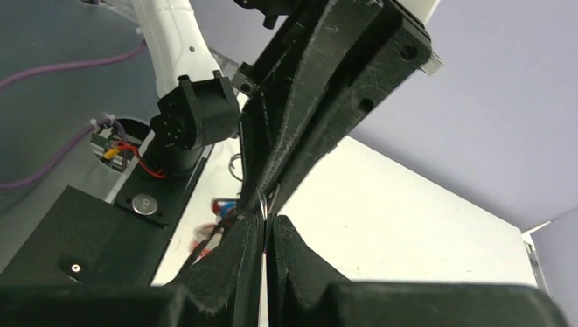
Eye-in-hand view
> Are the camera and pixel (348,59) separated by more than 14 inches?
no
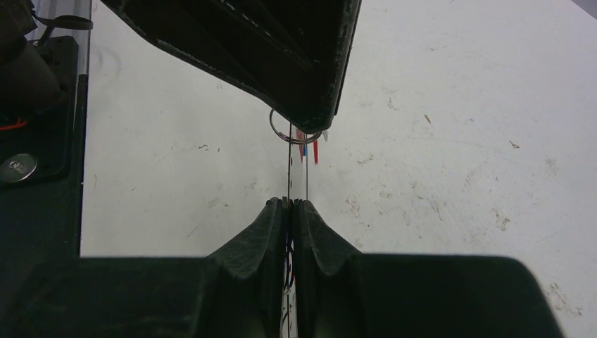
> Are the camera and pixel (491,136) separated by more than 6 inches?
yes
